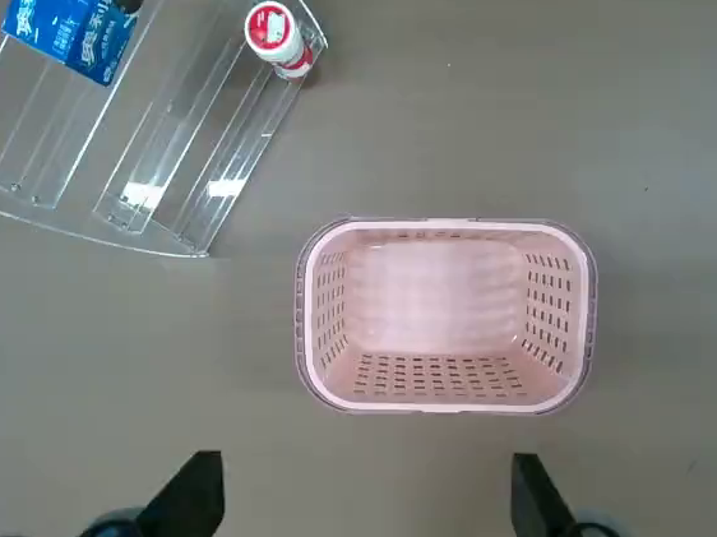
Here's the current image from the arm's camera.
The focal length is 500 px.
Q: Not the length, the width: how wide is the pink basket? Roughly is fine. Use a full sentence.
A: The pink basket has a width of 20 centimeters.
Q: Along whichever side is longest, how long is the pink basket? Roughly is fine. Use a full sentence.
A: The longest side of the pink basket is approximately 30 centimeters.
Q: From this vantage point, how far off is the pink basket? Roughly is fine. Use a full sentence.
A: From where the picture was taken, the pink basket is about 67 centimeters away.
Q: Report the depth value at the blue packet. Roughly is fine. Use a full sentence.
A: The blue packet is at a depth of 38 centimeters.
